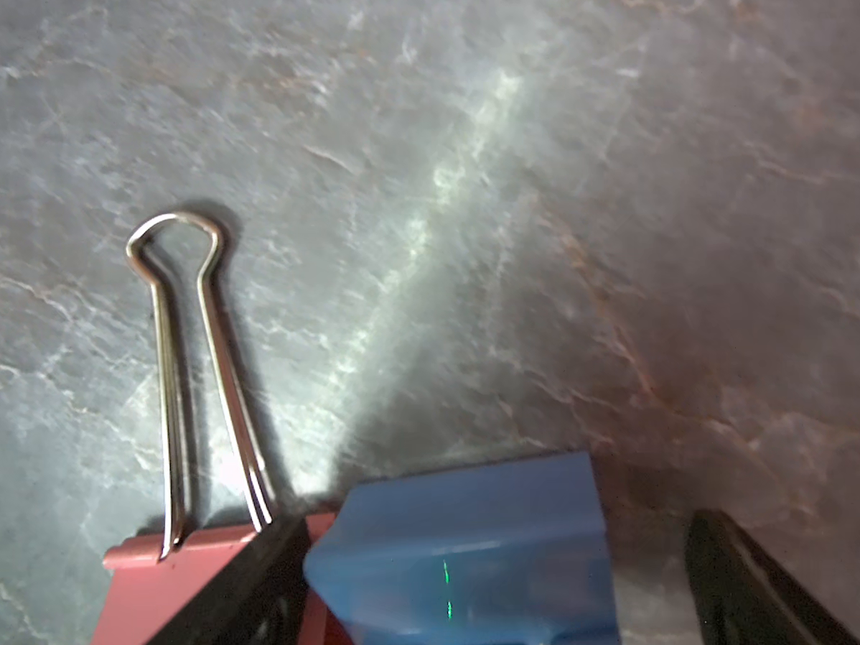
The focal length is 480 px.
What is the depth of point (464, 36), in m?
0.098
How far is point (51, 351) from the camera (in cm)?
11.2
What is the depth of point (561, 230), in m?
0.099
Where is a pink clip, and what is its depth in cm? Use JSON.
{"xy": [161, 594], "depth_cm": 10.1}
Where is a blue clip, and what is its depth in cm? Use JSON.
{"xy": [469, 561], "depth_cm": 8.1}
